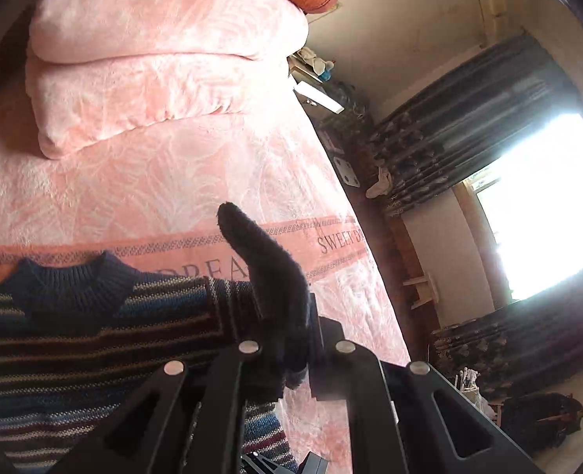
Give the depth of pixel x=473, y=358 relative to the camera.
Relative to the camera, pixel x=473, y=358 sits at a depth of 1.58 m.
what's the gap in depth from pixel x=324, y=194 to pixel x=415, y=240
The difference in camera distance, pixel x=415, y=240 minus pixel x=324, y=194, is 1.41 m.
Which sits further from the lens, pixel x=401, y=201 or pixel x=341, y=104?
Ranking pixel x=341, y=104 and pixel x=401, y=201 by depth, the farther comes out as pixel x=401, y=201.
